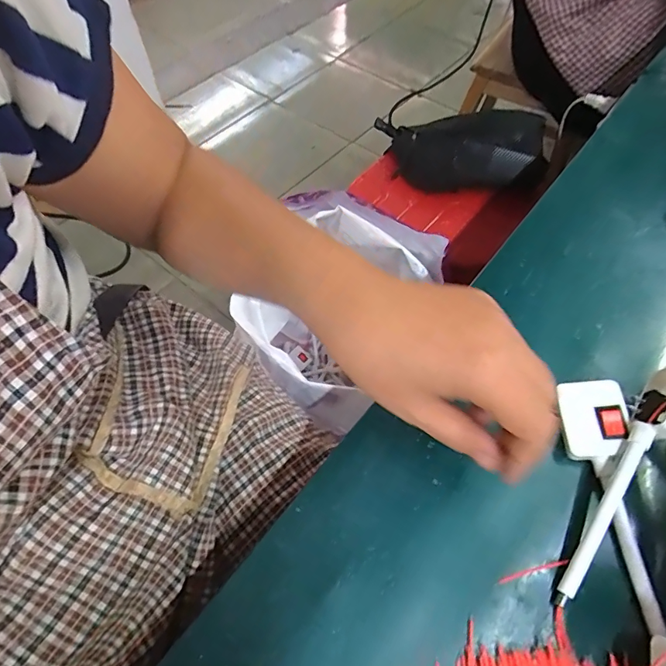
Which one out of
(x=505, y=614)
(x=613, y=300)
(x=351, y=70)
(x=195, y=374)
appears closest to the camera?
(x=505, y=614)

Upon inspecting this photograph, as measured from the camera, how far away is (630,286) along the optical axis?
0.343m

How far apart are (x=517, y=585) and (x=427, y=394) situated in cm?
12.4

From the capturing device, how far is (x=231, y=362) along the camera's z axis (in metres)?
0.387

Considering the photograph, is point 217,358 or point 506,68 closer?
point 217,358

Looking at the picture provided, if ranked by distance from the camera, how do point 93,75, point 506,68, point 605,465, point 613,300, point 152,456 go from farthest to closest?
point 506,68 → point 613,300 → point 152,456 → point 605,465 → point 93,75

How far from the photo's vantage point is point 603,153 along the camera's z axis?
0.408 meters

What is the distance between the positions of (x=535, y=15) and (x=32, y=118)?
937mm

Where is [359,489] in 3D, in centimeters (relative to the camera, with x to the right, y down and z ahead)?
(1.6, 9.3, 26.0)

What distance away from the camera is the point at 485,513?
0.257 metres

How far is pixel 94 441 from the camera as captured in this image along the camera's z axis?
277 millimetres

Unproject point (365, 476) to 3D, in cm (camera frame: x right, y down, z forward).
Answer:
(1.9, 8.7, 26.4)

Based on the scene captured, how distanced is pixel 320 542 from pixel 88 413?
0.563 ft

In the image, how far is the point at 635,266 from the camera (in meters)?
0.355

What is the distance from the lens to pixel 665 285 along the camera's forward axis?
0.348m

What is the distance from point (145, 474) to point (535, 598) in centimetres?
24.6

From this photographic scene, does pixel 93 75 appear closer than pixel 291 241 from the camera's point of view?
Yes

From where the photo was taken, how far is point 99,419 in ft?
0.937

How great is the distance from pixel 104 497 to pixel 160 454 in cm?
4.2

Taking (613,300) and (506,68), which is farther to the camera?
(506,68)

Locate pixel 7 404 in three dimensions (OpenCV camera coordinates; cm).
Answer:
(-13.6, 3.0, 18.2)

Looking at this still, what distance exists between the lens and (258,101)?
1644 mm

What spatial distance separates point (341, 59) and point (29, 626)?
6.641 feet
